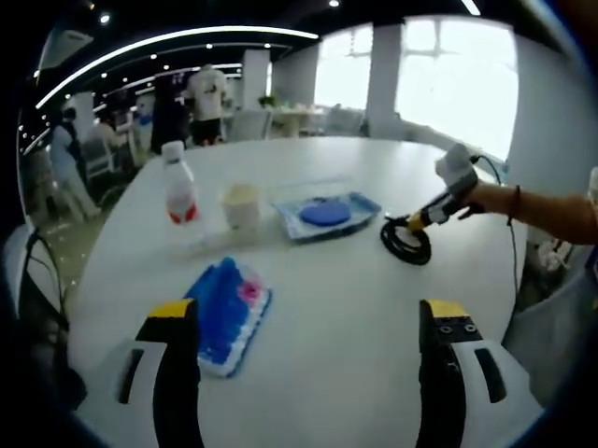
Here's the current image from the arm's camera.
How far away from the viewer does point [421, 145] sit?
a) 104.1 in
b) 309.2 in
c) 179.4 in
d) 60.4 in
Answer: d
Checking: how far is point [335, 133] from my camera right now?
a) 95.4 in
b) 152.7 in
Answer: a
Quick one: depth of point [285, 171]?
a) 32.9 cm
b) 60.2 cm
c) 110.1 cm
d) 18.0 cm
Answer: b
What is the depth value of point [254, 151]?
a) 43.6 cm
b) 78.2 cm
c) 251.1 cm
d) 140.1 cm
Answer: b
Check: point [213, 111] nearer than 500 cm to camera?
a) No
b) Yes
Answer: b
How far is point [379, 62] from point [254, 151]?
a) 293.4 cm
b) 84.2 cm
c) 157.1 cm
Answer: a
